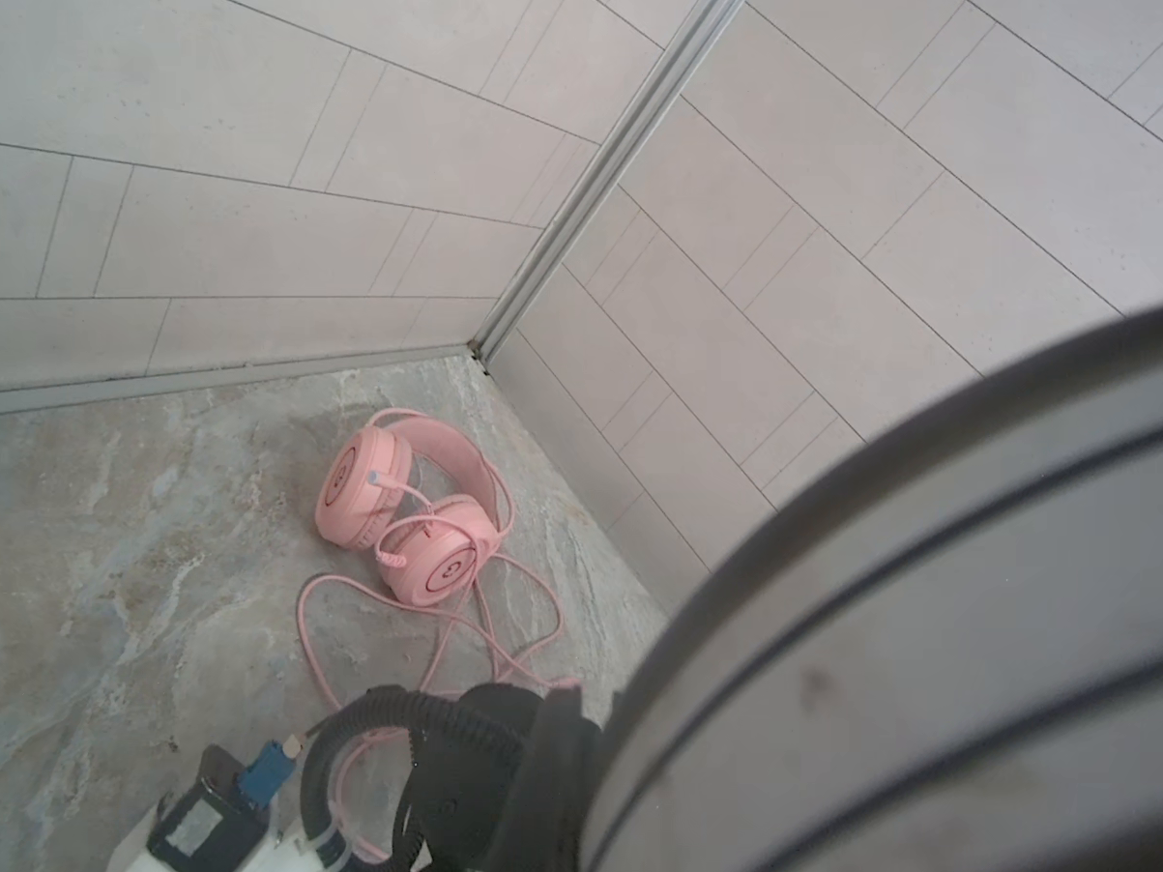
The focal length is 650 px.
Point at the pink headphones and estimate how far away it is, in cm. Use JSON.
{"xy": [443, 538], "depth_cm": 54.2}
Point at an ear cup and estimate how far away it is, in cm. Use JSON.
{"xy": [353, 502], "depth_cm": 53.8}
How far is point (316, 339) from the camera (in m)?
0.741
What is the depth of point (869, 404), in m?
0.716
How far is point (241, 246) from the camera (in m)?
0.587
